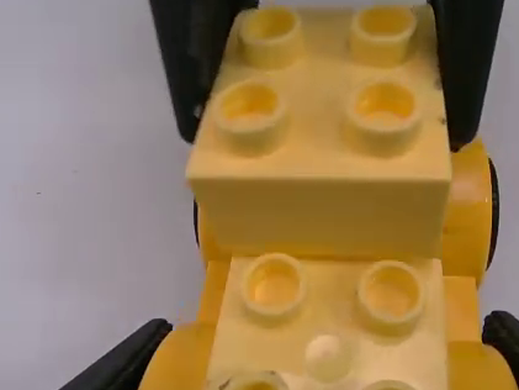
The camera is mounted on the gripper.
In the wrist camera image, what side-to-side and up-down translation aligns the tool tip with the pale yellow block at (x=322, y=217)? -> 0.001 meters to the left, 0.036 meters up.
